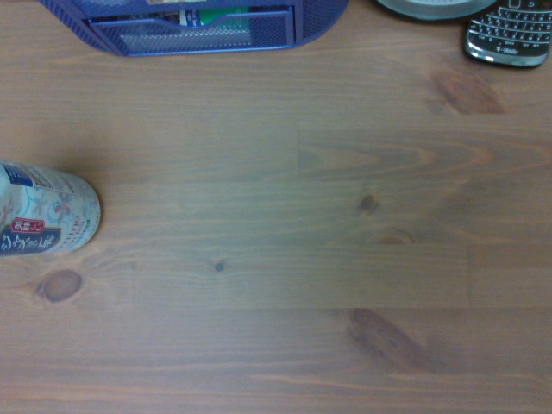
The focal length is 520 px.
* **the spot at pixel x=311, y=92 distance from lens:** 0.376m
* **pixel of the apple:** Not in view
